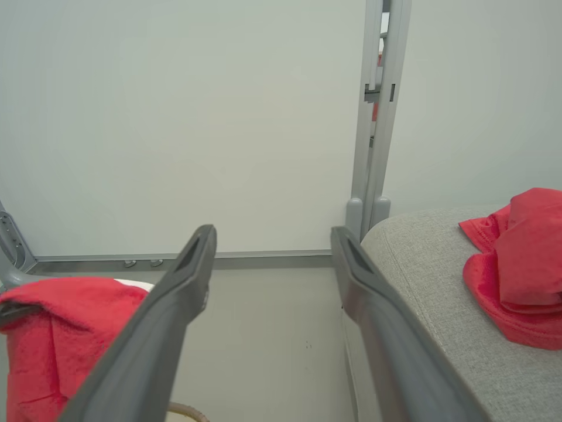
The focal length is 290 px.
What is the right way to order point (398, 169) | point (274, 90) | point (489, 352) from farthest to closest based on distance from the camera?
point (398, 169) → point (274, 90) → point (489, 352)

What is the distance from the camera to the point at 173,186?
2.262 feet

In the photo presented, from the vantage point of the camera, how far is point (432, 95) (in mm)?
596

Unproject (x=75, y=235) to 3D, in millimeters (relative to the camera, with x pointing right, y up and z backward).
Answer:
(-569, -69, -754)

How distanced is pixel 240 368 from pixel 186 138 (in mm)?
503

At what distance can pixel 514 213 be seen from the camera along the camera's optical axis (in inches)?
11.33

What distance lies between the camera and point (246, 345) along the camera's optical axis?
2.014ft

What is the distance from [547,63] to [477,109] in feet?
0.47

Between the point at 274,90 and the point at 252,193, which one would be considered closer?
the point at 274,90

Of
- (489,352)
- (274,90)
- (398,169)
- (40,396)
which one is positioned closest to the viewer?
(40,396)

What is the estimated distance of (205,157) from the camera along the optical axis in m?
0.66

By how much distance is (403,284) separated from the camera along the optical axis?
13.10 inches

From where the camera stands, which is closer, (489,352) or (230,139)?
(489,352)

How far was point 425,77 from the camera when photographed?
0.58 meters

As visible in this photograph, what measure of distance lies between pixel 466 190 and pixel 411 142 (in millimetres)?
189

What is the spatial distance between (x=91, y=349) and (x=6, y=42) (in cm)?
69.1

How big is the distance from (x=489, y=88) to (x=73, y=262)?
3.778ft

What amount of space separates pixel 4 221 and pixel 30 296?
772 mm

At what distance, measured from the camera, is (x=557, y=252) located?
0.681ft

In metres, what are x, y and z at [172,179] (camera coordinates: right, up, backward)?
(-0.261, 0.076, -0.680)

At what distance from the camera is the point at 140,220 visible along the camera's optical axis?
73.5 centimetres

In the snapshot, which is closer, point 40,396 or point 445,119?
point 40,396

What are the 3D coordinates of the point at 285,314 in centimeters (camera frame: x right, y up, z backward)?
(1.1, -24.6, -68.4)
